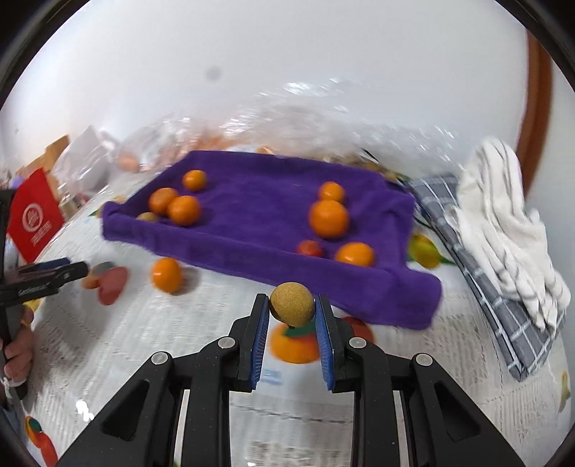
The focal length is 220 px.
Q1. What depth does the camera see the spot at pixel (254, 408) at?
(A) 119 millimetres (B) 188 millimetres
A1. A

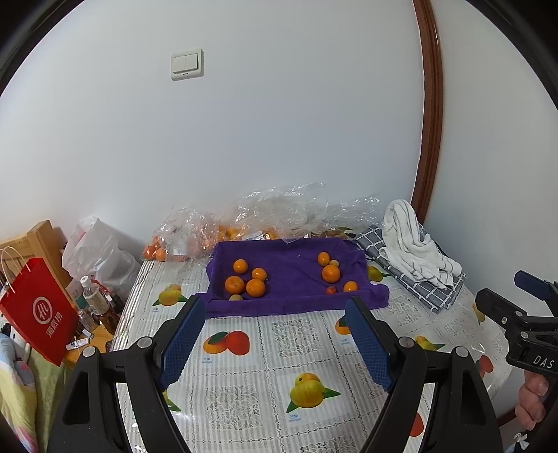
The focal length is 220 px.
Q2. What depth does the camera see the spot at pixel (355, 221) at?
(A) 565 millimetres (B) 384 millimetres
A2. A

